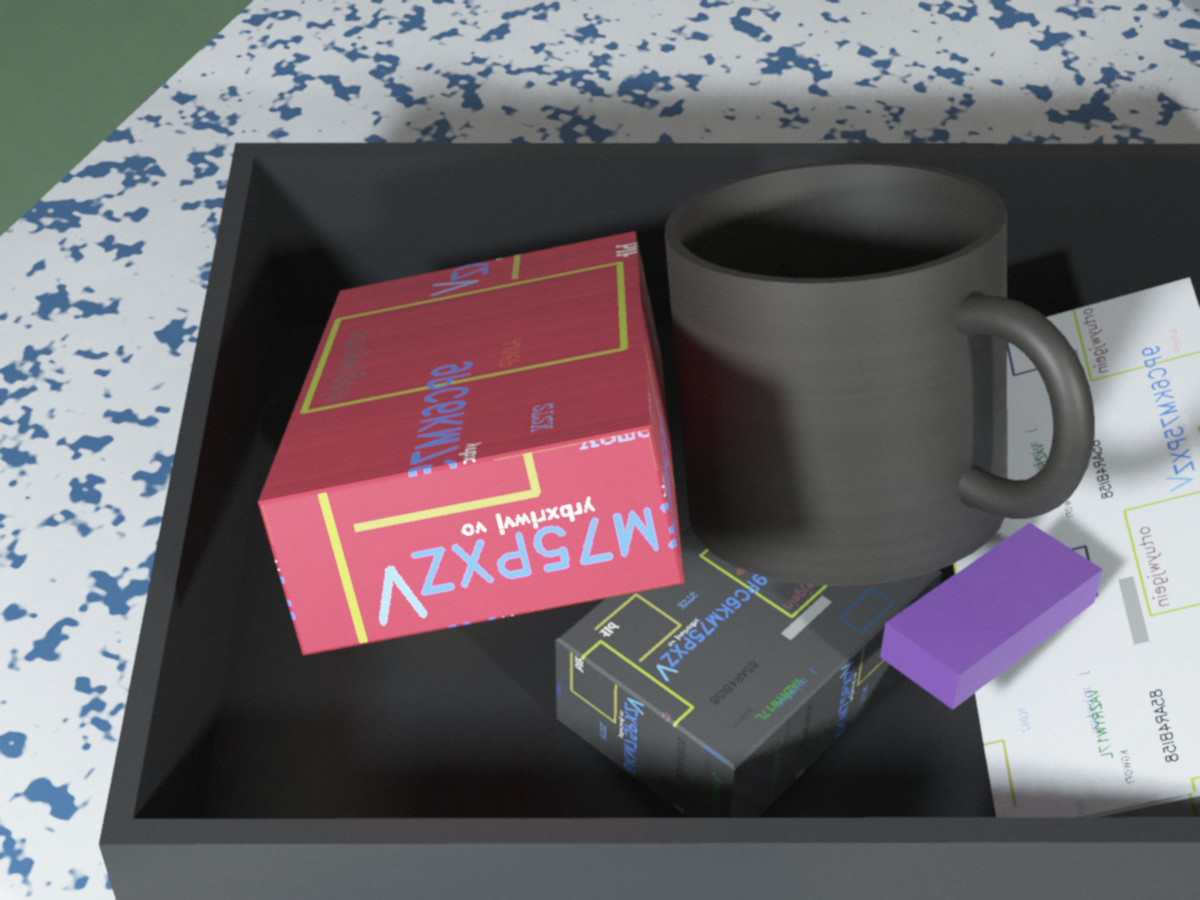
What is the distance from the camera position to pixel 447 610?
0.47 metres

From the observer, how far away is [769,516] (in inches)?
20.64

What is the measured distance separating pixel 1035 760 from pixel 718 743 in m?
0.08

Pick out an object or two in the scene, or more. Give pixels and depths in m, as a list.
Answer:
- mug [857, 372]: 0.498 m

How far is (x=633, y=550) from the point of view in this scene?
462 millimetres

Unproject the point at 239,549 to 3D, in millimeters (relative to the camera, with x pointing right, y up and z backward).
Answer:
(-108, -30, -608)

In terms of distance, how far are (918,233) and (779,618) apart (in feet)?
0.37

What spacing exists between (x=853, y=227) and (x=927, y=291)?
3.21 inches

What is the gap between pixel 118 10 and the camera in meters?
1.96

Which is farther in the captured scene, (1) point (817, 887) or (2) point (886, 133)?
(2) point (886, 133)

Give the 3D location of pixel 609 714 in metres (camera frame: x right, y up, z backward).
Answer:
(0.003, -0.072, -0.548)

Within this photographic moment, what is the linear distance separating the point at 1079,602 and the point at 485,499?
17.4 cm

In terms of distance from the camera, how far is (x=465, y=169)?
63.9 cm

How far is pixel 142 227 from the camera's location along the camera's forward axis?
0.73 m

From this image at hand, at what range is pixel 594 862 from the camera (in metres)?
0.47

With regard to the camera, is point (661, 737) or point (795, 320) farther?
point (661, 737)

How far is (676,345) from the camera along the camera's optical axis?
0.54m

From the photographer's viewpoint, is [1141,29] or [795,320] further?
[1141,29]
